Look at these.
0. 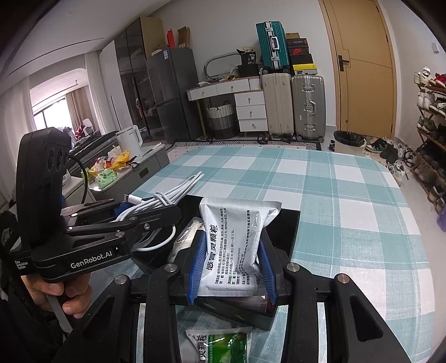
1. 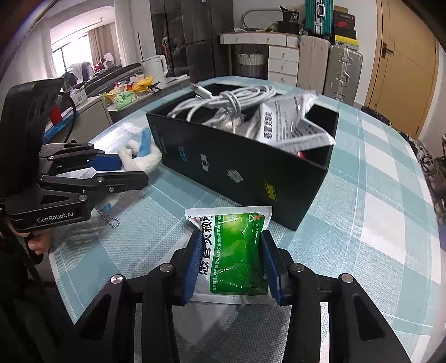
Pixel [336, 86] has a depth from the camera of 47.7 in.
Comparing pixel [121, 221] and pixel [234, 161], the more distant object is pixel [121, 221].
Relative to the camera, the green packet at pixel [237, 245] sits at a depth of 4.5 in.
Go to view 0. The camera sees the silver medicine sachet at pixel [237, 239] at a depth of 4.8 in.
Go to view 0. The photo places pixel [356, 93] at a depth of 55.8 in.
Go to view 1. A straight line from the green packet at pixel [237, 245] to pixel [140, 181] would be 4.2 in long.
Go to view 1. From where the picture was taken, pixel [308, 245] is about 5.3 in away.
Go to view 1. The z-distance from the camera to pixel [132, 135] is 10.6 in.
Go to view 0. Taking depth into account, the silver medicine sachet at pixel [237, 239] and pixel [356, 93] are 94.4 in apart.
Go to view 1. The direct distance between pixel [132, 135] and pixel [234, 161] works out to 9.9 in.
